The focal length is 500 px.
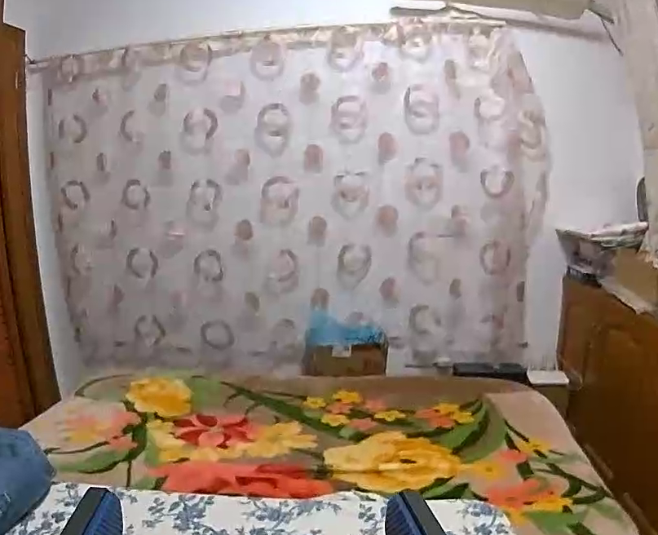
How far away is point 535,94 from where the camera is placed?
6.635 ft

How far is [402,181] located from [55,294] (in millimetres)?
1626

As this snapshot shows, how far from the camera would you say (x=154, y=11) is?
1.96 m

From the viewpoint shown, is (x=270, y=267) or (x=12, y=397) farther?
(x=270, y=267)

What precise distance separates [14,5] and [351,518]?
2.56 m

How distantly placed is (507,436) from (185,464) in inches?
31.30

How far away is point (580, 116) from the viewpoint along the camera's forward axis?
2.04m

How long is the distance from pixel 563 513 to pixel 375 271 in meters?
1.39

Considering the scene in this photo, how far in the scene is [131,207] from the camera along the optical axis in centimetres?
208.1

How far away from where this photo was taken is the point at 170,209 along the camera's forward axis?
82.26 inches

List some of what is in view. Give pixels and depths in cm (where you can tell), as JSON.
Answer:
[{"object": "bright floral blanket", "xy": [340, 442], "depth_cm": 117.5}, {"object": "ring-patterned curtain", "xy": [299, 189]}]

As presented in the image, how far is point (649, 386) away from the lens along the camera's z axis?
143.7 centimetres

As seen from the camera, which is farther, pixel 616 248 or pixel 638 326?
pixel 616 248

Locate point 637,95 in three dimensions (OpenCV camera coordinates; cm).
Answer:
(127.7, -76.8, 175.9)

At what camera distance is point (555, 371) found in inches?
83.29

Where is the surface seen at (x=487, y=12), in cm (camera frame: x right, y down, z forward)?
(71.4, -113.7, 197.9)

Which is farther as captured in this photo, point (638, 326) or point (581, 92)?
point (581, 92)

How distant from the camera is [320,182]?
209.6cm
